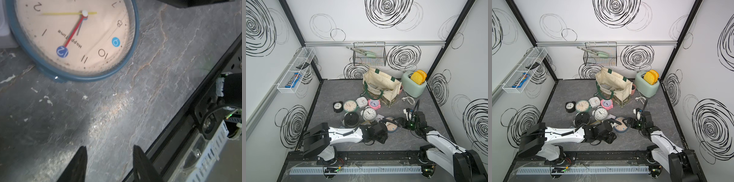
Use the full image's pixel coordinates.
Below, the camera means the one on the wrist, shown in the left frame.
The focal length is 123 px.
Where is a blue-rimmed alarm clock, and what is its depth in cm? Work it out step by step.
Pixel: (73, 20)
Opposite edges: (11, 25), (138, 25)
Size in pixels = 138 - 11 = 127 px
Actual size: about 12.4 cm
Distance = focal length * actual size / size in pixels = 123 * 12.4 / 127 = 12.0 cm
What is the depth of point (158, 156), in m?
0.186
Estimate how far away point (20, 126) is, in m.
0.122
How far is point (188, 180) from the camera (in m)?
0.204
